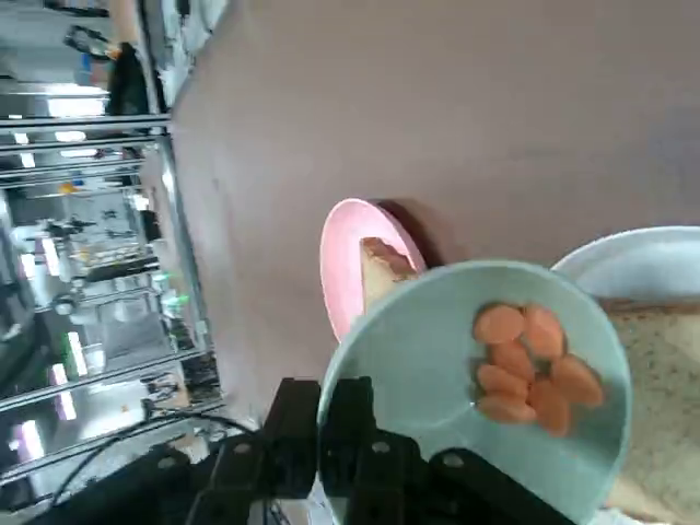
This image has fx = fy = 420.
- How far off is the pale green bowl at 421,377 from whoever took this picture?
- 7.1 inches
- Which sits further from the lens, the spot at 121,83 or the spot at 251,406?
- the spot at 121,83
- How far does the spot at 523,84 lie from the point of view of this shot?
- 9.6 inches
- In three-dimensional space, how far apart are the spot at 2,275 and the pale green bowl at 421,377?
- 165.7 inches
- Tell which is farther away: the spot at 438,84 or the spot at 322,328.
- the spot at 322,328
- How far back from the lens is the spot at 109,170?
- 158.7 inches
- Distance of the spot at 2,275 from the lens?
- 130.7 inches
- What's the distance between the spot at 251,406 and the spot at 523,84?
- 48.4 inches
